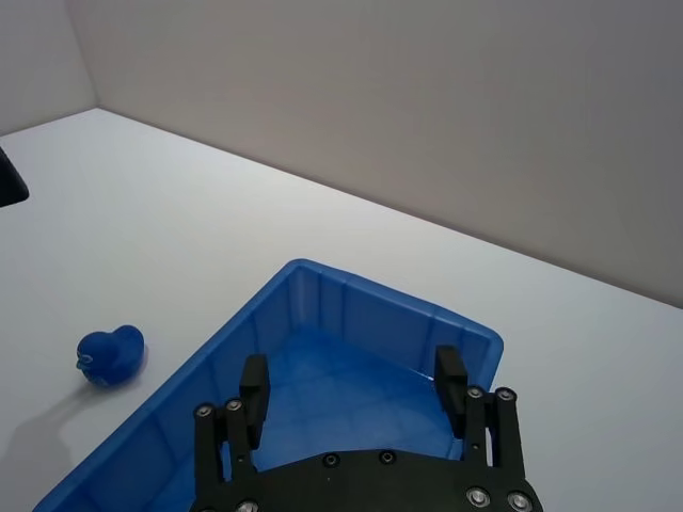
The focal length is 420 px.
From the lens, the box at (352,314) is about 13.6 in away.
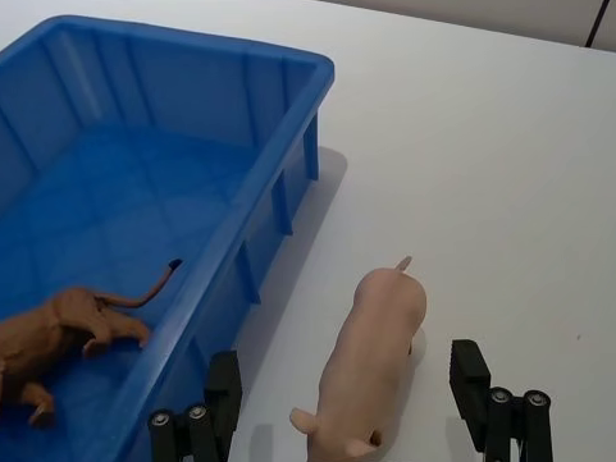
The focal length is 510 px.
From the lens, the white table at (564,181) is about 11.9 in away.
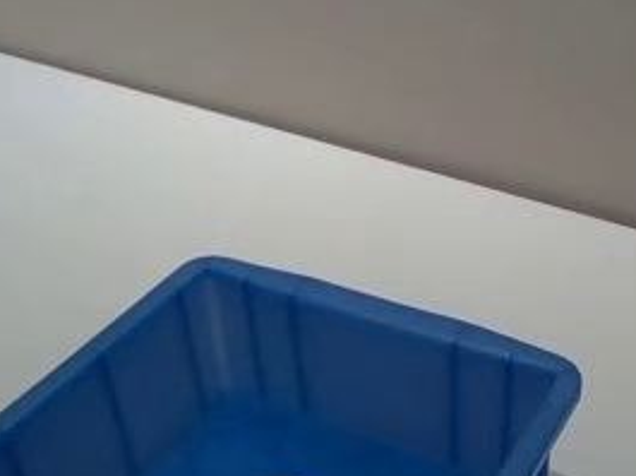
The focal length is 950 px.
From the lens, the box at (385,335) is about 14.7 in away.
